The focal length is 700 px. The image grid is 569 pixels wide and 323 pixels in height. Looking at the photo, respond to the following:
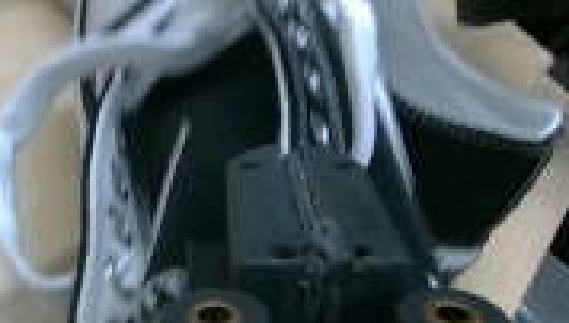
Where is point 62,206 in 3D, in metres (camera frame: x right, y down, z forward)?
(-0.073, 0.015, 0.223)

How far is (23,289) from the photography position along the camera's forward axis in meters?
0.197

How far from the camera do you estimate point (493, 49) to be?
1.602 ft

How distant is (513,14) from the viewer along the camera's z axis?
0.378 metres

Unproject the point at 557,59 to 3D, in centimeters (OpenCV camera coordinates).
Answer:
(19.8, -7.5, 52.0)

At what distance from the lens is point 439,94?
0.241m

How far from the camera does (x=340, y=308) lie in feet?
0.268

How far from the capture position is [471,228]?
238mm

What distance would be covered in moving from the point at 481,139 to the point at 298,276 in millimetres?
152

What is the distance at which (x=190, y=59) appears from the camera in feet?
0.544

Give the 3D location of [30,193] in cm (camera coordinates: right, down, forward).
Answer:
(-8.3, 1.0, 22.0)

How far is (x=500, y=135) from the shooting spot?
22.0cm

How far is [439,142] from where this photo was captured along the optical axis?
225 mm
